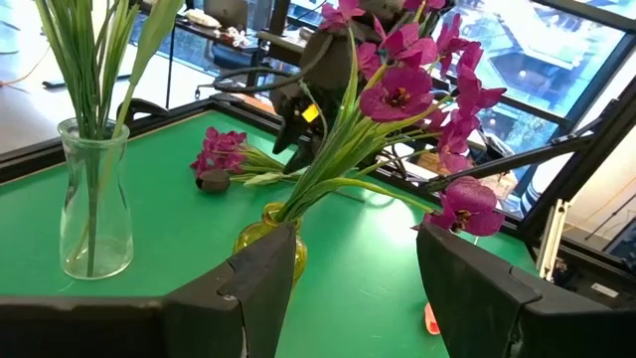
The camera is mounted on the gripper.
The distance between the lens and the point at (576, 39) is 286.2 centimeters.
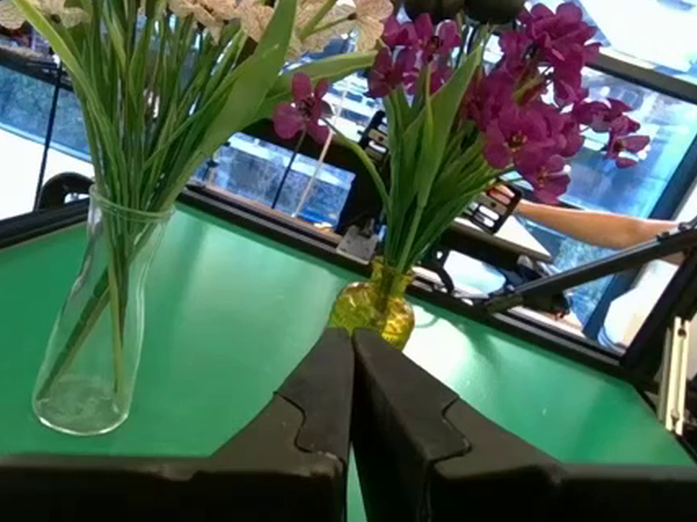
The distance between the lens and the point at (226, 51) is 25.9 centimeters.
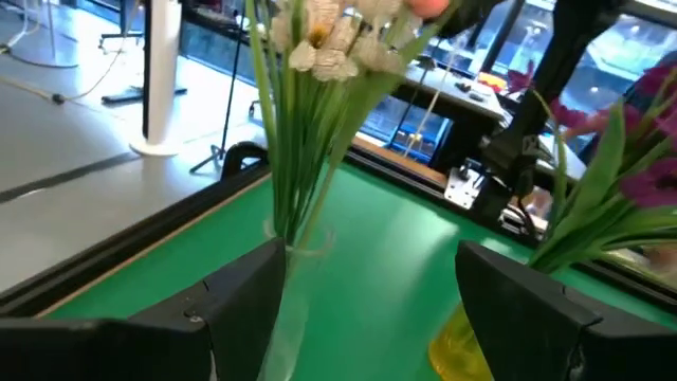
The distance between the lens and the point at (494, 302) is 8.5 centimeters.
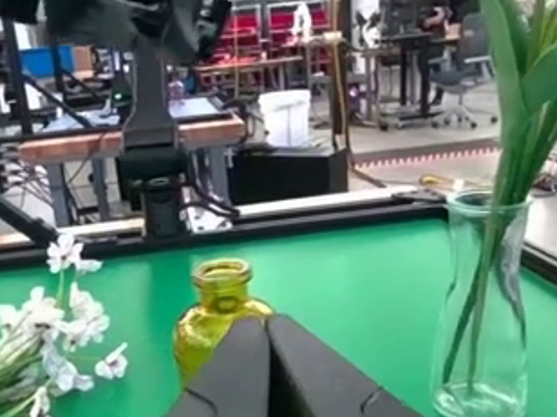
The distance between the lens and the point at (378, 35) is 522.7 centimeters.
